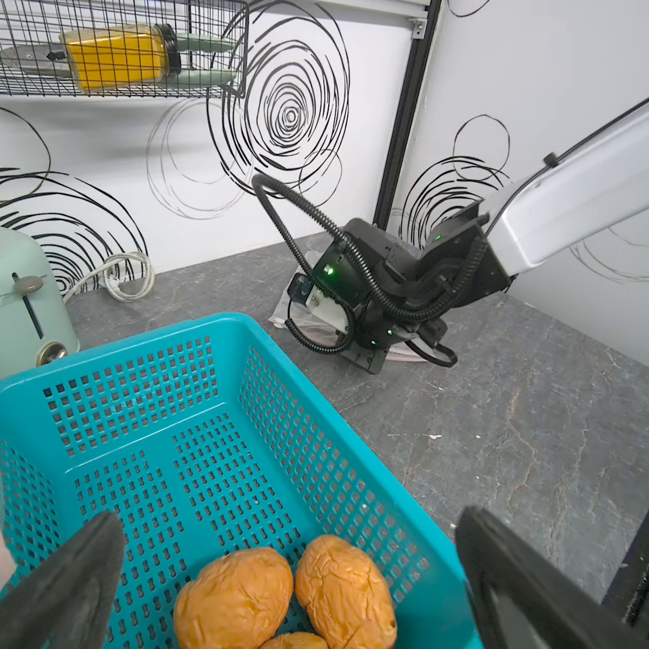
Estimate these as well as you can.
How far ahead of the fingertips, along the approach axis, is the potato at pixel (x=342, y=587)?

around 0.089 m

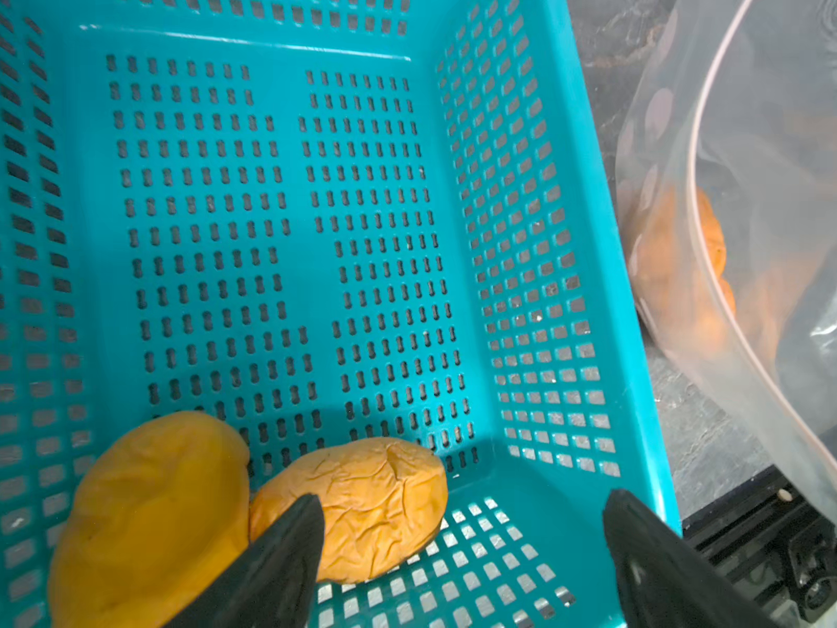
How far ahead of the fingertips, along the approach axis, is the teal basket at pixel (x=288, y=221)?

around 0.148 m

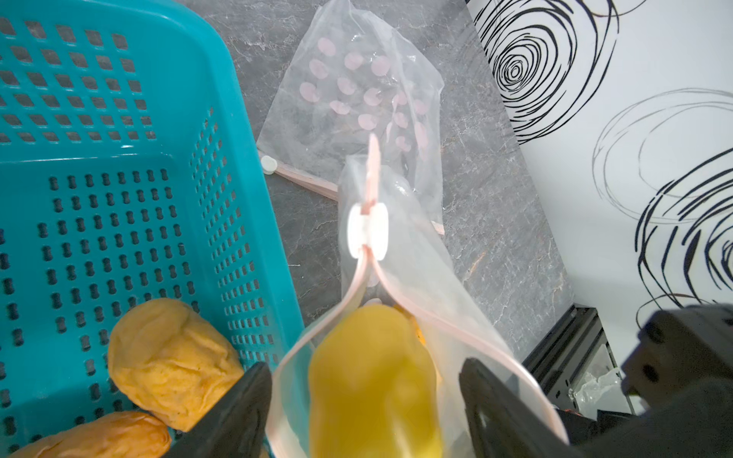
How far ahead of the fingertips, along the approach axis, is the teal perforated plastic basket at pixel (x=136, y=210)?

around 0.121 m

